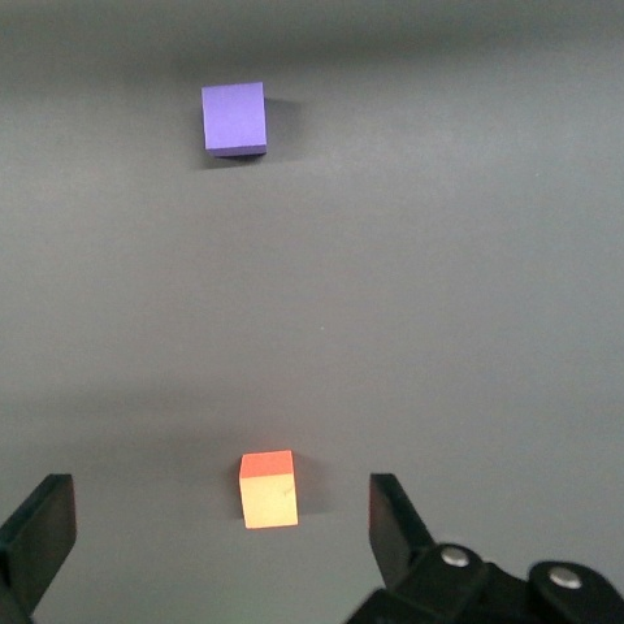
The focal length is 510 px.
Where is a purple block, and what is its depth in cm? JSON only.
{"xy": [235, 117], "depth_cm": 50.5}
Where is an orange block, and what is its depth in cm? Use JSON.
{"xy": [268, 489], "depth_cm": 56.9}
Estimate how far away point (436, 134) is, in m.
0.548
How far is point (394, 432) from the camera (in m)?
0.608
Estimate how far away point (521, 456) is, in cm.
60.4
